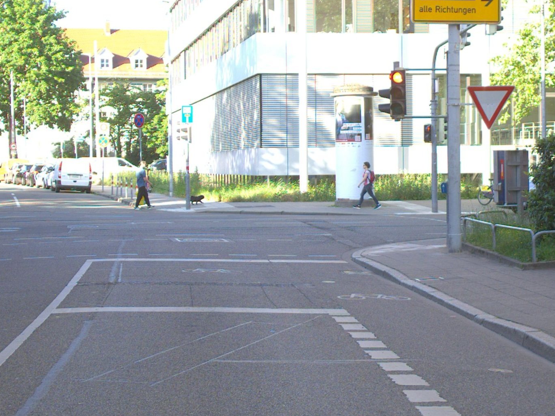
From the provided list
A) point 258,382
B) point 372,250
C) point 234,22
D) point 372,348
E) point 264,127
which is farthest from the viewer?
point 234,22

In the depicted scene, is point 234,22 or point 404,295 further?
point 234,22

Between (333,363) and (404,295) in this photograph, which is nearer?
(333,363)

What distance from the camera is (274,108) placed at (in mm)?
58622

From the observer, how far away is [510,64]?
163ft

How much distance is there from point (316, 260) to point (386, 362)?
12667 millimetres

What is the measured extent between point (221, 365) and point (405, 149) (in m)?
49.1

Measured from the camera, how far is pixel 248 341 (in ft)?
40.6

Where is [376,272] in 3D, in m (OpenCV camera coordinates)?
(1.56, 1.00, 21.90)

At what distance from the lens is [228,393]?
9.44 metres

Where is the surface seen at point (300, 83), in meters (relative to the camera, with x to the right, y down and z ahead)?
(0.96, -5.20, 58.81)

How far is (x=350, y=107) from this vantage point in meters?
48.1

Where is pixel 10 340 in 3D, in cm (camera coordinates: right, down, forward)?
(-239, 118, 1252)

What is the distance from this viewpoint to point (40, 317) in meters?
14.5

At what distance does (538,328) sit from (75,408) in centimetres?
567

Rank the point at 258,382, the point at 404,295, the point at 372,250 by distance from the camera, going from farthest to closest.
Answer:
1. the point at 372,250
2. the point at 404,295
3. the point at 258,382

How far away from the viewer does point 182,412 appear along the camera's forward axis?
28.5ft

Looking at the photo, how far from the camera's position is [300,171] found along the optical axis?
2316 inches

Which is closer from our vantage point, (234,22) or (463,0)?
(463,0)

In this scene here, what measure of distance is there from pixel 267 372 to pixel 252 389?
0.86 metres

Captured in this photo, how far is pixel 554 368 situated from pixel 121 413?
4109 mm

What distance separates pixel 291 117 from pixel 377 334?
4590 cm

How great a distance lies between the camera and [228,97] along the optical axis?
74.5 m
